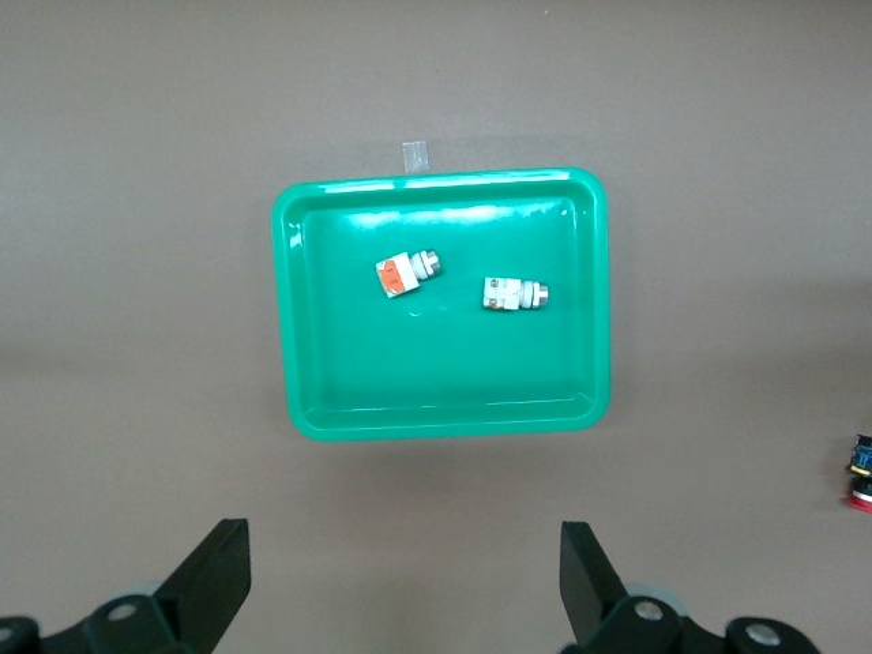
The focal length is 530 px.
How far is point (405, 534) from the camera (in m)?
0.59
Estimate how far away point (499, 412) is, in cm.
55.5
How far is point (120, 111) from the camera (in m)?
0.54
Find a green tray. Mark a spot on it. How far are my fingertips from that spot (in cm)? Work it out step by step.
Where the fingertips would meet: pixel (407, 532), depth ~ 16.4 cm
Green tray: pixel (416, 364), depth ~ 56.4 cm
Forward = object depth - fingertip depth = 56.4 - 16.4 = 40.0 cm
Right of the fingertips ~ -1.5 cm
Down from the fingertips ~ -2.9 cm
Total distance = sqrt(forward**2 + right**2 + down**2) = sqrt(40.0**2 + (-1.5)**2 + (-2.9)**2) = 40.1 cm
